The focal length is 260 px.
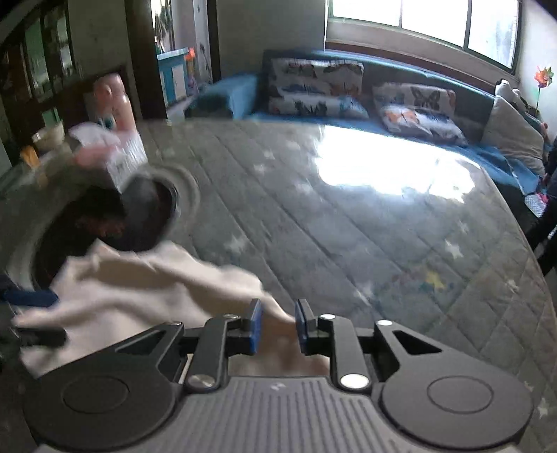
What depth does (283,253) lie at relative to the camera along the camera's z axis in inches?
9.66

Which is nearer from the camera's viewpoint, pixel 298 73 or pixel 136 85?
pixel 298 73

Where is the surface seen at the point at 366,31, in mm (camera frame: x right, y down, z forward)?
(771, -1748, 1742)

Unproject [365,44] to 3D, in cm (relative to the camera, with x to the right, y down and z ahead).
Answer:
(67.7, -144.2, 160.2)

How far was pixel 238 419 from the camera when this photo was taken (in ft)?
0.128

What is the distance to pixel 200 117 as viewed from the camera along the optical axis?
115.2 centimetres

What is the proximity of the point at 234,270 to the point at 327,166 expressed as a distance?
21.8cm

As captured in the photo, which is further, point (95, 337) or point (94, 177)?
point (94, 177)

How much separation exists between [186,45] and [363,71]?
317.9 cm

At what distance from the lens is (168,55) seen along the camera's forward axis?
243.9 centimetres

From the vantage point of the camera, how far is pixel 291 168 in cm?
35.8

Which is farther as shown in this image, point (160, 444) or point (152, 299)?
point (152, 299)

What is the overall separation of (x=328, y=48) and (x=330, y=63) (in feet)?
1.157

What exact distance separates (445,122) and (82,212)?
1799mm

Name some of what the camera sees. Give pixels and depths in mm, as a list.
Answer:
- quilted table [365, 244]: 252 mm
- folded cream fleece garment [143, 290]: 187 mm

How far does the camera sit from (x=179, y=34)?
299.9cm

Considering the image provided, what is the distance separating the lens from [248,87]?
136.8 cm

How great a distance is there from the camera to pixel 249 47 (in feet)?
5.170
